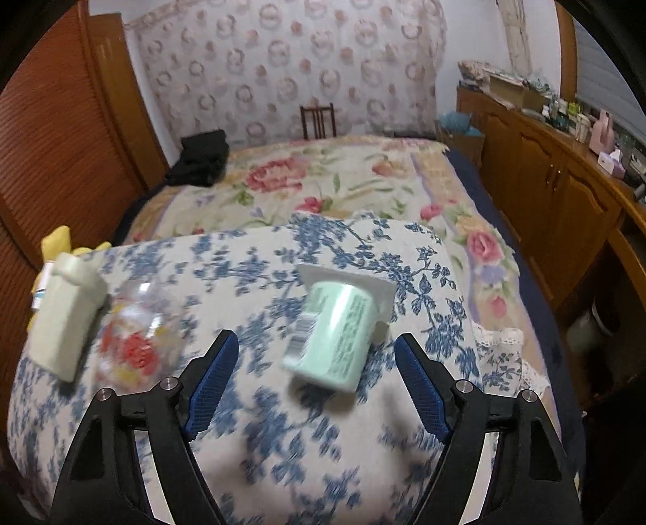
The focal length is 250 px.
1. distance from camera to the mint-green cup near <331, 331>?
About 0.127 meters from the camera.
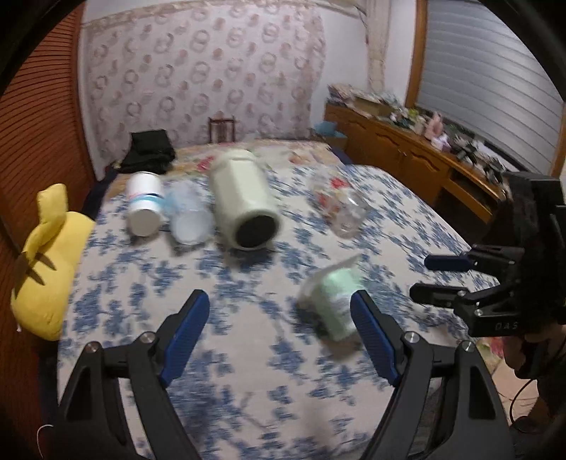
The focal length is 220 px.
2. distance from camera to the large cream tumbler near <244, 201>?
About 0.232 meters from the camera.
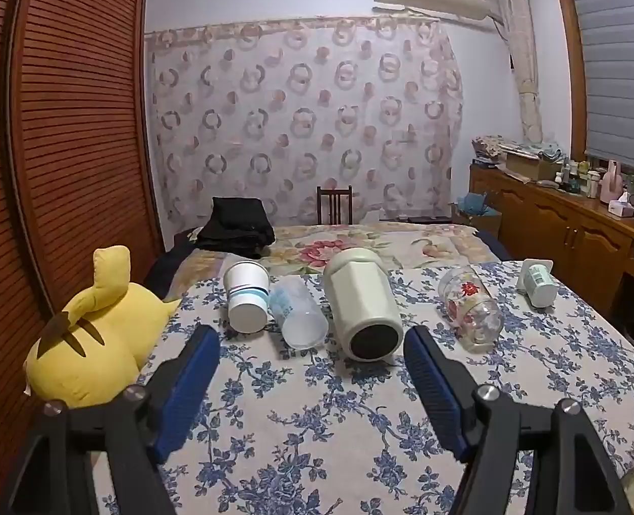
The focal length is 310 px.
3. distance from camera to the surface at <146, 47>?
About 1.605 meters from the camera.
